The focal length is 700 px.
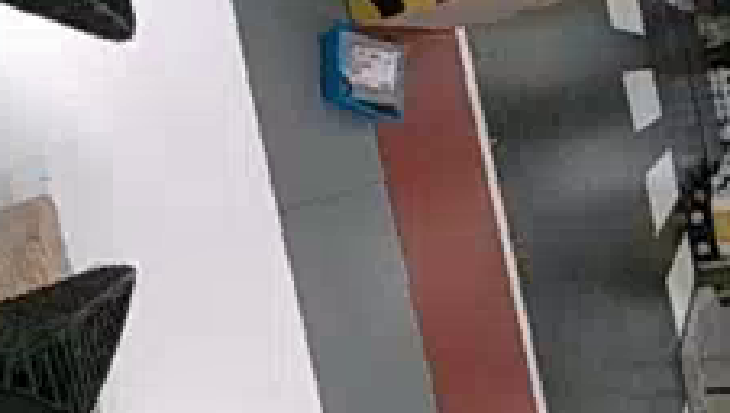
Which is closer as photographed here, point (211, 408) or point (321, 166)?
point (211, 408)

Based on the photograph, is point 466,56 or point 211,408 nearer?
point 211,408

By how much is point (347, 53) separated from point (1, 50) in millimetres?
1669

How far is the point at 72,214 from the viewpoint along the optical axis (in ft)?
0.95

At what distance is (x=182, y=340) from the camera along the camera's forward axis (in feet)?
1.07

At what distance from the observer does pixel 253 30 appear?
5.554 ft

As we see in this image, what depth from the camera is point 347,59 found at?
1898mm

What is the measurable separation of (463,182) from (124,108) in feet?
7.90

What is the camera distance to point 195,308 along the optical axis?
336 millimetres

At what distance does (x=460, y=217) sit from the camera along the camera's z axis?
2605 mm

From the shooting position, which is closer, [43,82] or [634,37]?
[43,82]

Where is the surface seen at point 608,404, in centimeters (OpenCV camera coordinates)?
(136.3, 110.4, 395.1)

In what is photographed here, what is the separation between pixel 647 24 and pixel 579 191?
4.61m

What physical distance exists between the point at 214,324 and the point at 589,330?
3.81m

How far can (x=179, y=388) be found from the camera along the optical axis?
0.32 metres

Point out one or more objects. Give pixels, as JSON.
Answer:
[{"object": "towel", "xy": [4, 266]}]

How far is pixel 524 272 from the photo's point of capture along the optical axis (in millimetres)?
3118

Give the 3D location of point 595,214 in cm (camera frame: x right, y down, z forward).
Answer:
(145.5, 4.7, 438.0)
